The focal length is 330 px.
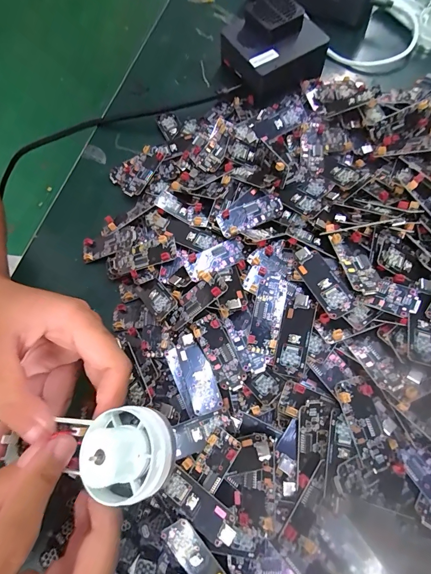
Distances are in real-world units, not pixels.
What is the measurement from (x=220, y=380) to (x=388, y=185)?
0.19m

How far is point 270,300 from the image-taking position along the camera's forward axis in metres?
0.21

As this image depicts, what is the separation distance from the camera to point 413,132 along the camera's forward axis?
27.7 centimetres

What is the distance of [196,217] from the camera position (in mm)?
253

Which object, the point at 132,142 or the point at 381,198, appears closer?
the point at 381,198

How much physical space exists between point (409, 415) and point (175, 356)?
0.14 metres

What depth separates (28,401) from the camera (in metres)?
0.16

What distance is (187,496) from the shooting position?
7.48 inches

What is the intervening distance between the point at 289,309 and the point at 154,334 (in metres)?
0.10

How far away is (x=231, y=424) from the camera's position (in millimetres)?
202

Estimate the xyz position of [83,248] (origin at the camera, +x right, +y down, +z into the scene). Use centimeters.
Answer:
(-10.8, -3.2, 26.7)

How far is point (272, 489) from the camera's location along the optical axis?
0.18m

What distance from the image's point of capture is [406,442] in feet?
0.66

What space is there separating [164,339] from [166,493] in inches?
3.67

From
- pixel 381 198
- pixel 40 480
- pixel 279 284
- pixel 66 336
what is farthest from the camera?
pixel 381 198

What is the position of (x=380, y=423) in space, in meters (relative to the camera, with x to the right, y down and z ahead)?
(0.094, 0.078, 0.186)

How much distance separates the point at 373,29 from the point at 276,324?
14.00 inches

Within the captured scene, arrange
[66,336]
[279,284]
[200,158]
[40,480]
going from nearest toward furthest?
[40,480] < [66,336] < [279,284] < [200,158]

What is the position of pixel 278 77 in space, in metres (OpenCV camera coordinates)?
(0.058, -0.192, 0.300)

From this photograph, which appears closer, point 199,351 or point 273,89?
point 199,351

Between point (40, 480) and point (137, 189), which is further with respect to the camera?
point (137, 189)

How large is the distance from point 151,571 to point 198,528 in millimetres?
37

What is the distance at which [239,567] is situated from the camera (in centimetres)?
18.1
